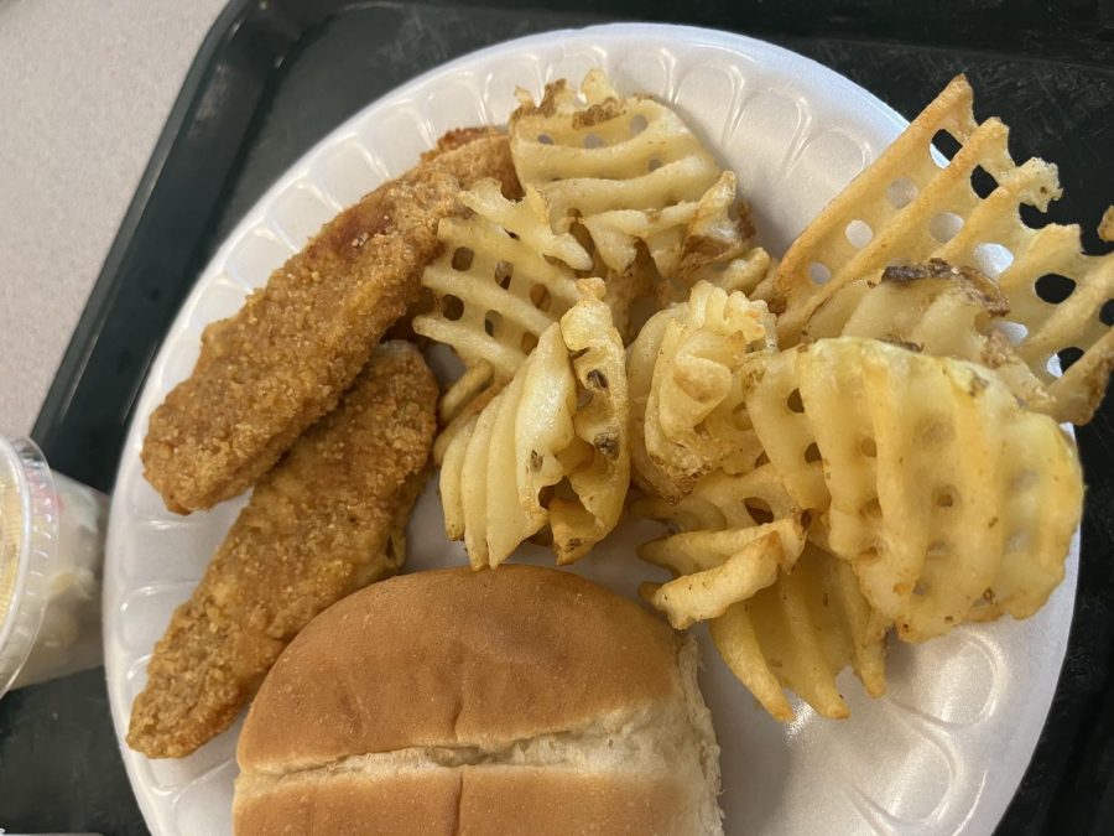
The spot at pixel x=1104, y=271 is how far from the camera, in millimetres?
~241 mm
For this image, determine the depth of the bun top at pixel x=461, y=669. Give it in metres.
~0.277 m
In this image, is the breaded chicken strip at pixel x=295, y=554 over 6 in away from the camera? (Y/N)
Y
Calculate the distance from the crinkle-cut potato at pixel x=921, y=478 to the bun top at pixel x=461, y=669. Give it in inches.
~4.3 in
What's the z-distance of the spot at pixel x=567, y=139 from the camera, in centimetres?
~30.6 cm
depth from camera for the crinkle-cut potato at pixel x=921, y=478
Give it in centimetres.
~22.4 cm
